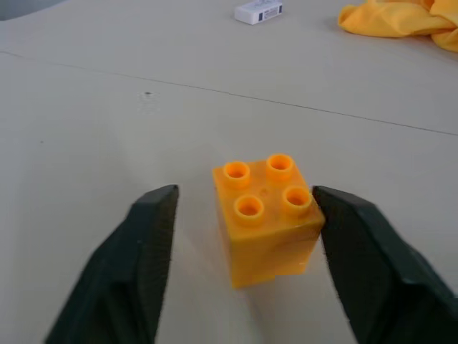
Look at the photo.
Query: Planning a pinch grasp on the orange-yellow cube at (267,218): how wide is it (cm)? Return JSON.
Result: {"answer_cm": 3.3}
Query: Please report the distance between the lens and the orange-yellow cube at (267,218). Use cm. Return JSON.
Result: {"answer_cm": 9.2}
